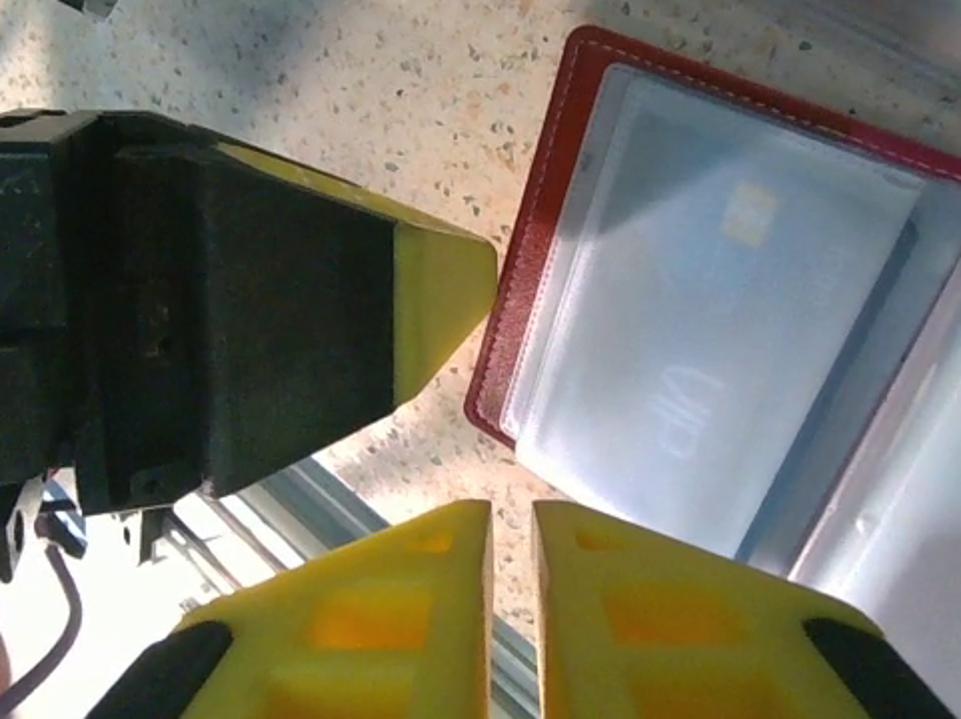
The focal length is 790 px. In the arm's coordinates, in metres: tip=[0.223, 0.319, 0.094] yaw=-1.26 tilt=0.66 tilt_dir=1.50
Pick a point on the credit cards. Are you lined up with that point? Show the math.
Credit cards: at (716, 300)
Where the gripper would land, going straight down: (732, 358)
Error right in the image: about -0.004 m
Error up in the image: about 0.012 m
Image right, in the arm's axes = (cos(yaw), sin(yaw)) = (cos(-1.26), sin(-1.26)) = (0.306, -0.952)
Image up, in the arm's axes = (-sin(yaw), cos(yaw)) = (0.952, 0.306)
Move = error right * image right + error up * image up = -0.004 * (0.306, -0.952) + 0.012 * (0.952, 0.306) = (0.010, 0.007) m
New position = tip + move = (0.223, 0.319) + (0.010, 0.007) = (0.233, 0.326) m
Length of the move = sqrt(0.010^2 + 0.007^2) = 0.012 m
Lined up (within 0.02 m)? 0.012 < 0.02, so yes
